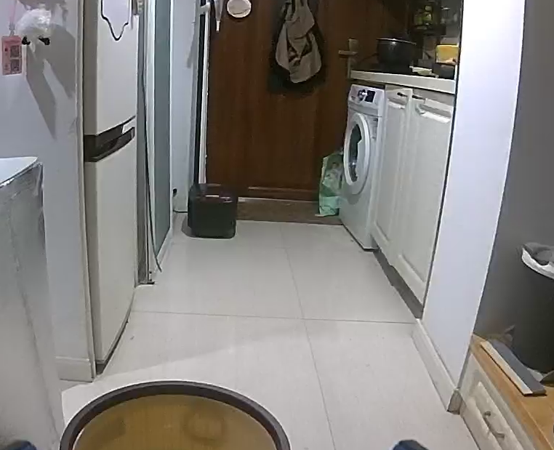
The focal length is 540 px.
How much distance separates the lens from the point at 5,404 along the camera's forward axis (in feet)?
1.920

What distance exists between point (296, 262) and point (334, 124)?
1244 mm

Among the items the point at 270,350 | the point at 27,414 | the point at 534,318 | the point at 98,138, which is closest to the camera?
the point at 27,414

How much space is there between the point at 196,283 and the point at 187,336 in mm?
463

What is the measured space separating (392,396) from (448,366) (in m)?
0.197

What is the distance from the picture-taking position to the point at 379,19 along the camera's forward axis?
3.306 meters

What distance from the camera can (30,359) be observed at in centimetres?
66.3

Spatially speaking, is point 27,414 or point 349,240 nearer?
point 27,414

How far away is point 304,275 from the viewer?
2417 millimetres

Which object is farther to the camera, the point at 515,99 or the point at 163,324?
the point at 163,324

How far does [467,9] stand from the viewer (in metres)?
1.544

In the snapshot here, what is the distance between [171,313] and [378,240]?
3.772ft

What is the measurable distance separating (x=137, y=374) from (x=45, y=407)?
873 millimetres

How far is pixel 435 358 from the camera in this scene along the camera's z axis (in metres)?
1.665

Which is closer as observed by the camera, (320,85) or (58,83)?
(58,83)

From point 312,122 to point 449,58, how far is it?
171.2 cm

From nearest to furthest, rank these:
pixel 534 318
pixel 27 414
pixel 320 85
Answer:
1. pixel 27 414
2. pixel 534 318
3. pixel 320 85

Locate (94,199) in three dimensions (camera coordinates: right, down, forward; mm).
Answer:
(-483, -76, 1390)

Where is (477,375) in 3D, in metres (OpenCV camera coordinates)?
(0.557, 0.392, 1.373)

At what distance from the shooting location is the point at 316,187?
11.696 feet

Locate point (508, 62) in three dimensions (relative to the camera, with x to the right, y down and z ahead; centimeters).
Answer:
(60.5, -44.0, 128.3)

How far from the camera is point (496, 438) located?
1.214 meters

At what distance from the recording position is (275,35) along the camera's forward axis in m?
3.272
